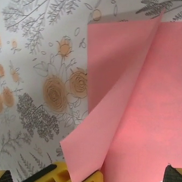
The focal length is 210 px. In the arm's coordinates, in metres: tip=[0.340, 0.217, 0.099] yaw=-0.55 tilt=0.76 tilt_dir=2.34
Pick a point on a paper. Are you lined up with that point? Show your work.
Paper: at (167, 93)
Spot straight below the gripper: (168, 122)
Error right in the image ≈ -0.003 m
Error up in the image ≈ 0.022 m
Image right, in the arm's axes = (cos(yaw), sin(yaw)) = (cos(-0.55), sin(-0.55)) = (0.853, -0.523)
Image up, in the arm's axes = (-sin(yaw), cos(yaw)) = (0.523, 0.853)
Move = error right × image right + error up × image up = -0.003 × (0.853, -0.523) + 0.022 × (0.523, 0.853) = (0.009, 0.020) m
Target = tip + move = (0.340, 0.217) + (0.009, 0.020) = (0.349, 0.237) m
Length of the move = √(0.009² + 0.020²) = 0.022 m
Lined up (within 0.02 m)? 0.022 ≥ 0.02, so no
